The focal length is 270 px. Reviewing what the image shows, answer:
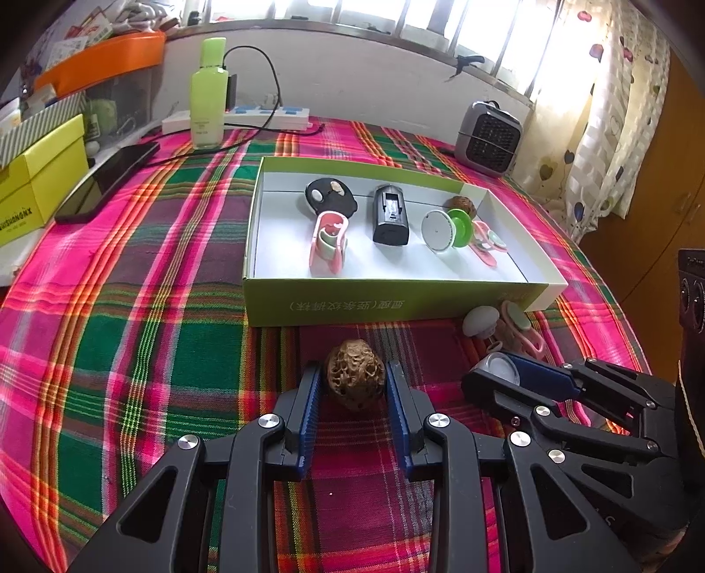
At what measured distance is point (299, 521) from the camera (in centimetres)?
8.2

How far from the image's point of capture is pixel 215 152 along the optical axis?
10.55 inches

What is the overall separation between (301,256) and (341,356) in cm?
8.8

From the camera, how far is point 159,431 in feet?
0.296

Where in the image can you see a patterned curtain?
[617,110]

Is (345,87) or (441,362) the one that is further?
(345,87)

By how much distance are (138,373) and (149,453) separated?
0.043 meters

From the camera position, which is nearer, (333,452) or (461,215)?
(333,452)

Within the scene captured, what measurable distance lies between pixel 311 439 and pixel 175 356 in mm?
85

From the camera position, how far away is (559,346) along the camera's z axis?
0.179 m

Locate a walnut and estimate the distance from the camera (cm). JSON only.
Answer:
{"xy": [354, 373], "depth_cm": 10.4}

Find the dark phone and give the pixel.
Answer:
[105, 183]

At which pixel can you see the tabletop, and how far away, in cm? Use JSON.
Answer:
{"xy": [132, 334], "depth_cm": 11.5}

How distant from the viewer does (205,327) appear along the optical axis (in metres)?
0.130

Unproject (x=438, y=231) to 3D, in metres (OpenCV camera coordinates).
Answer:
(0.067, -0.053, 0.199)

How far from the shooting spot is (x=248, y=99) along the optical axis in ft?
1.426

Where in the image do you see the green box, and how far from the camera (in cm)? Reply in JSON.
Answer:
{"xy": [397, 304], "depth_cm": 14.2}

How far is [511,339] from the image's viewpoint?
6.00 inches

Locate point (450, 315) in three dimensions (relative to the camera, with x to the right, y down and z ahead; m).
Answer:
(0.062, 0.010, 0.165)

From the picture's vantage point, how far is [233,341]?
0.130 meters

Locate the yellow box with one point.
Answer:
(39,176)

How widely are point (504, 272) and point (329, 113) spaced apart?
515 millimetres
